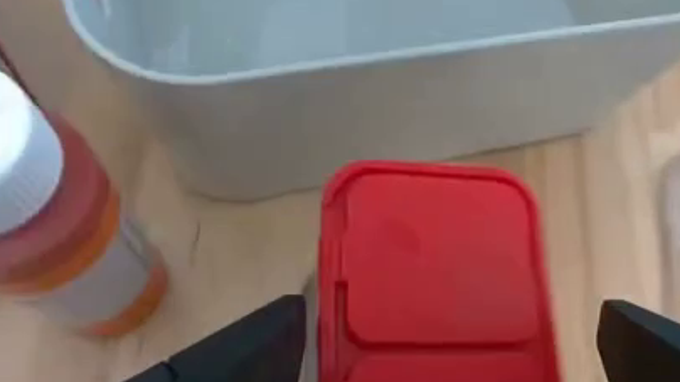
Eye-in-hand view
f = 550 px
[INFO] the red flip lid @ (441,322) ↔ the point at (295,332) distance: 3cm.
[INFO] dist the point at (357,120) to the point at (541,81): 6cm.
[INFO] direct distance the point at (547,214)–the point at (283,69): 13cm.
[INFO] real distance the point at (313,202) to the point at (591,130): 12cm.
